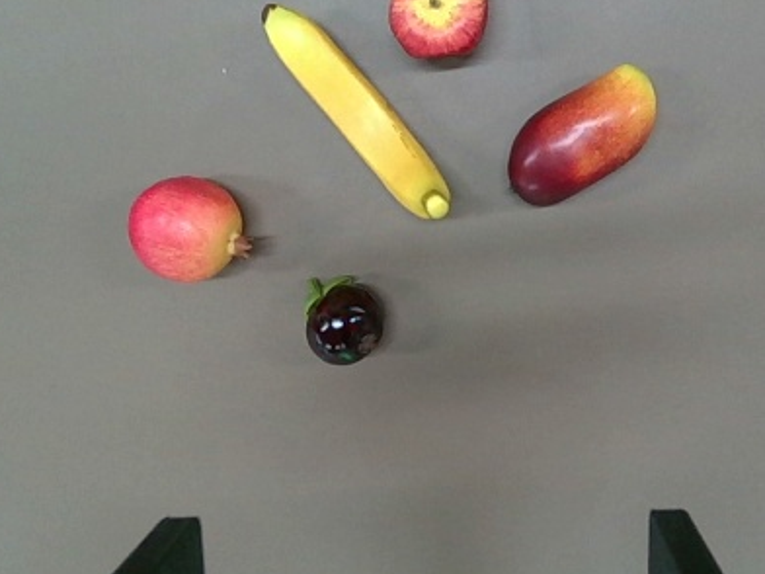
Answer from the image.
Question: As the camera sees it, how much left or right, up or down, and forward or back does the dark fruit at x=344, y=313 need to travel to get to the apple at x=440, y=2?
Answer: 7.3 centimetres to the right, 20.8 centimetres up, 6.2 centimetres back.

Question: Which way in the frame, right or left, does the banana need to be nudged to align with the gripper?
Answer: Right.

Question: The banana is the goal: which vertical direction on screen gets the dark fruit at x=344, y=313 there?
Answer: Up.

